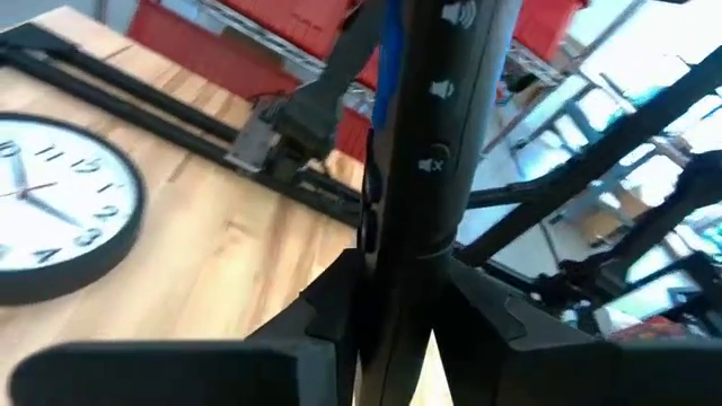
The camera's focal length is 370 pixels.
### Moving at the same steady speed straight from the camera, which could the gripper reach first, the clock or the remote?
The remote

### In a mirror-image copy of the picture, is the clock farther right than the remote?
Yes

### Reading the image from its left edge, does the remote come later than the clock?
Yes

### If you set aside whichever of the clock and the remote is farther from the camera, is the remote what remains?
Yes

